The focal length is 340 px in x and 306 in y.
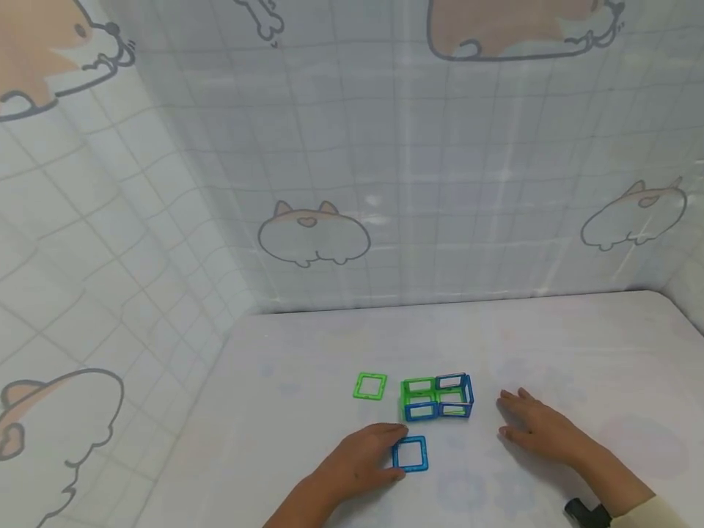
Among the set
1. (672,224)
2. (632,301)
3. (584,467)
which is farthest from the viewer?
(632,301)

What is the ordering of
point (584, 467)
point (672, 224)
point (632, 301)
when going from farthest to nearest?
1. point (632, 301)
2. point (672, 224)
3. point (584, 467)

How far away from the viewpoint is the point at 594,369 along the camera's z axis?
0.560 metres

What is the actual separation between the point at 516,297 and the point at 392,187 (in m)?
0.429

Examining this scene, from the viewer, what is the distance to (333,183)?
57.0cm

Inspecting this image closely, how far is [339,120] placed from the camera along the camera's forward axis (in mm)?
495

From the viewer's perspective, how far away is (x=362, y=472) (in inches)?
18.09

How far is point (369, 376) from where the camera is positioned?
0.663 meters

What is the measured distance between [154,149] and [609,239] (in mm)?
800

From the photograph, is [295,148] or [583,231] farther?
[583,231]

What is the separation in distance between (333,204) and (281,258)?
7.33 inches

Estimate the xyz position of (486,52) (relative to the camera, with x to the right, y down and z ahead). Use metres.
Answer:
(0.168, -0.295, 0.408)

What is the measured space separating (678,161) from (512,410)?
53.2 cm

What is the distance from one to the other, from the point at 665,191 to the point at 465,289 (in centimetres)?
42.3

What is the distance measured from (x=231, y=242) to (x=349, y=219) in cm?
24.8

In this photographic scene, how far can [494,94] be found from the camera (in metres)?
0.440

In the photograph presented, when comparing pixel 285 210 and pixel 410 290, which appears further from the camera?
pixel 410 290

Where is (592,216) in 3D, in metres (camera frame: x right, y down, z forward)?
(0.436, -0.097, 0.558)

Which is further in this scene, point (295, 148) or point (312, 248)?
point (312, 248)

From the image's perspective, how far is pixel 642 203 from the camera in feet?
1.755

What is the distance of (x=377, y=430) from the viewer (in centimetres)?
52.0

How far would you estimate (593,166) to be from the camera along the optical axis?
1.620 ft

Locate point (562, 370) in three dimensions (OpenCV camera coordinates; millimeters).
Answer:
(387, 220, 574)
